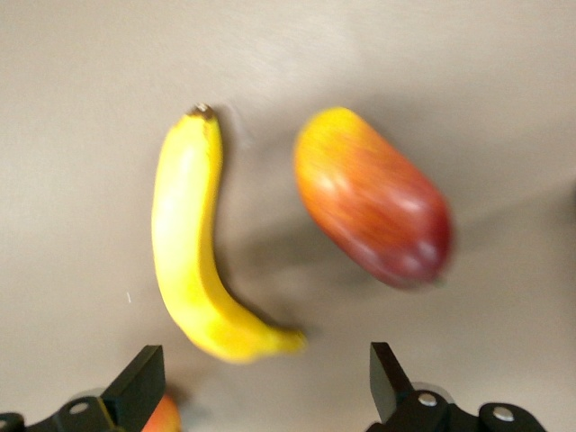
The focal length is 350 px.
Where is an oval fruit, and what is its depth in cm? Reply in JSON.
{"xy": [373, 210], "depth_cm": 18.1}
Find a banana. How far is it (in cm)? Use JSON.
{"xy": [200, 241], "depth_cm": 22.8}
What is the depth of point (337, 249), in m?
0.25
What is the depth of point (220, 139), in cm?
21.6
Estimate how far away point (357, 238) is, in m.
0.19
